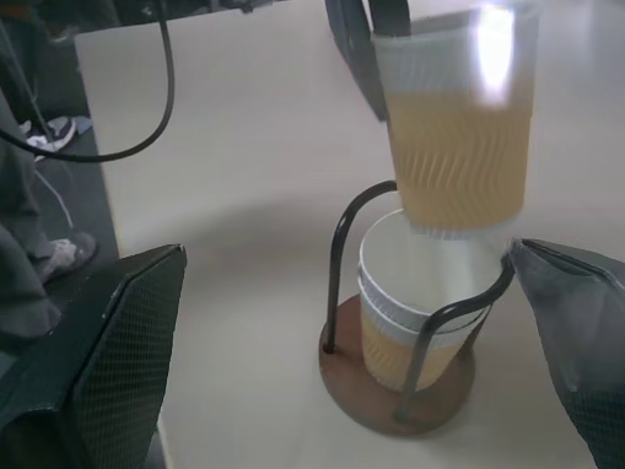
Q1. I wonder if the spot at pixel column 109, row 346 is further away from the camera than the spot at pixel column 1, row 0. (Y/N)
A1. N

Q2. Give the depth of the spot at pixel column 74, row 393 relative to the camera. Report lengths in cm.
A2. 5.9 centimetres

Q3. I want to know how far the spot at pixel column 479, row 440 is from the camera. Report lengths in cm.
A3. 29.4 centimetres

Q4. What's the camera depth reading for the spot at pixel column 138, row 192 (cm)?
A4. 43.1 centimetres

